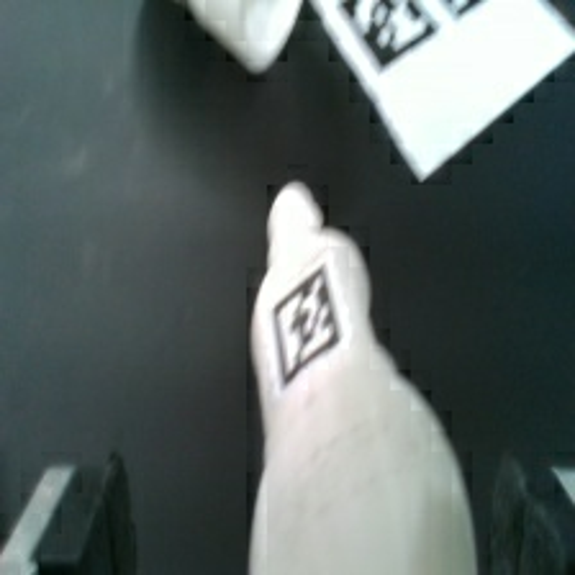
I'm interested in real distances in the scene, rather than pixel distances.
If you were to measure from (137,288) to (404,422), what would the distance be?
13.1 cm

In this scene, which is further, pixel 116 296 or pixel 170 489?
pixel 116 296

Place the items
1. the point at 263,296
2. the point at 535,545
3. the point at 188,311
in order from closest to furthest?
the point at 535,545, the point at 263,296, the point at 188,311

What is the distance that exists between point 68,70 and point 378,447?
0.744 feet

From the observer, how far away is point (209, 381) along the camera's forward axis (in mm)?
169

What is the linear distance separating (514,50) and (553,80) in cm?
2.4

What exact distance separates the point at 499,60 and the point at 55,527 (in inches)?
10.17

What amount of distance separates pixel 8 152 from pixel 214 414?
0.147 meters

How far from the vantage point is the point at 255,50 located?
23.1 centimetres

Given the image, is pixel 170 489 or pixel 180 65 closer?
pixel 170 489

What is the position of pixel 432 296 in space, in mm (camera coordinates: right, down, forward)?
(64, 3, 184)

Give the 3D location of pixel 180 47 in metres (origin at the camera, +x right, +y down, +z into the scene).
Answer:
(-0.067, -0.080, 0.245)

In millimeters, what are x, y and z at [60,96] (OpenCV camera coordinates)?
(-131, -60, 231)

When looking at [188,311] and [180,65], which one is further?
[180,65]

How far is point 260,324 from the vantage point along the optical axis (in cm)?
14.3

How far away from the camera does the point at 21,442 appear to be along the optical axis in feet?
0.523

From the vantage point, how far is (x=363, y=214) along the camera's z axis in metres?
0.201

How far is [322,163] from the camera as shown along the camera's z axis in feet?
0.699

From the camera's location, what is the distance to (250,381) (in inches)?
6.65

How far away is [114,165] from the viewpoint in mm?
212

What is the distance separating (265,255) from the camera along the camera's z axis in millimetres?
192

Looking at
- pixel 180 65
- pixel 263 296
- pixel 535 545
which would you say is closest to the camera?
pixel 535 545

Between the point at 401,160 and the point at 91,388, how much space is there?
0.525 ft
